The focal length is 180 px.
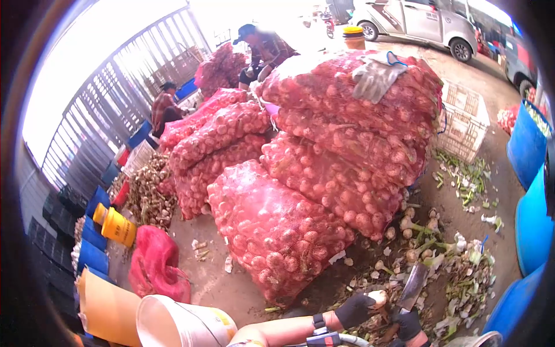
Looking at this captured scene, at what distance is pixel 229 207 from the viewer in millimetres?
720

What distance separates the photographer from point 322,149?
746mm

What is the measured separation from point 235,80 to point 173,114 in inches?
34.44

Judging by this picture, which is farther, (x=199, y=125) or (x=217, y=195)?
(x=199, y=125)

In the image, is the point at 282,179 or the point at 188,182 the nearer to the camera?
the point at 282,179

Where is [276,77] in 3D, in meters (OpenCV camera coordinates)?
(-0.052, -0.380, 0.608)

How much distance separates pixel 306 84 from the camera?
0.502 metres

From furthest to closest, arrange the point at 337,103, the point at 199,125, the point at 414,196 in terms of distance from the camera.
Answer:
the point at 199,125 > the point at 414,196 > the point at 337,103

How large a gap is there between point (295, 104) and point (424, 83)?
452 millimetres

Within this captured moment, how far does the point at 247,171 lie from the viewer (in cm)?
83.6

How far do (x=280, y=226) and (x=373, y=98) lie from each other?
500mm

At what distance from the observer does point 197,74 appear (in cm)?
173.5

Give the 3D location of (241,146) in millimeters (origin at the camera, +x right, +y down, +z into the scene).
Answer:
(-290, -175, 1028)

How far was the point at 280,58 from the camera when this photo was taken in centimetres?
119.4

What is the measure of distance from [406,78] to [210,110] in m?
1.407

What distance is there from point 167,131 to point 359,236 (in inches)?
51.63

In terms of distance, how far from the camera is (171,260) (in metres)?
0.695

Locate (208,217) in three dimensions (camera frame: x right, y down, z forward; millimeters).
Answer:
(-480, 245, 955)

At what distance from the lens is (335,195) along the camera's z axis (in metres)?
0.659

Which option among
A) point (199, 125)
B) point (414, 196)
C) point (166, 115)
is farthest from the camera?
point (166, 115)

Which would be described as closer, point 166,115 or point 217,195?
point 217,195

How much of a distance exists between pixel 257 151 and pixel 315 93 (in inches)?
24.20

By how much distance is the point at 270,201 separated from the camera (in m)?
0.697
